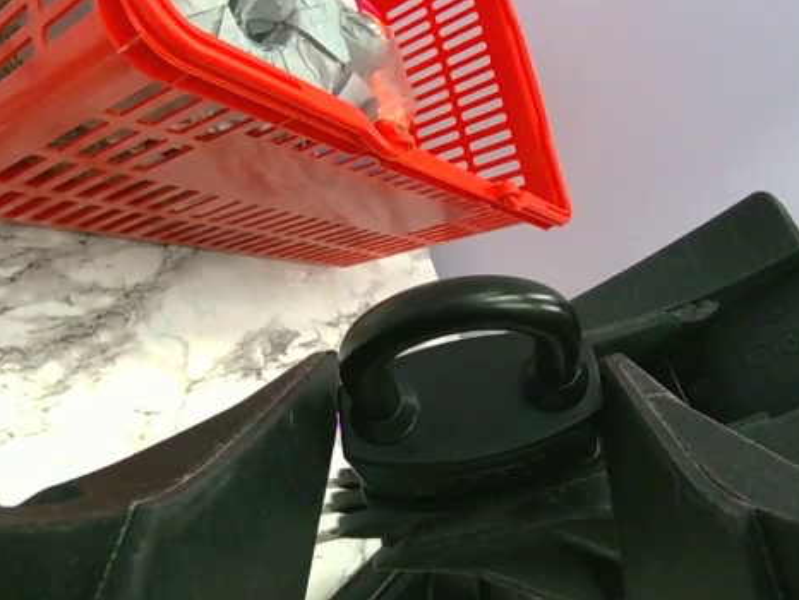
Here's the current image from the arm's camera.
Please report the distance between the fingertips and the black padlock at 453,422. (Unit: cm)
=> Close to 2.2cm.
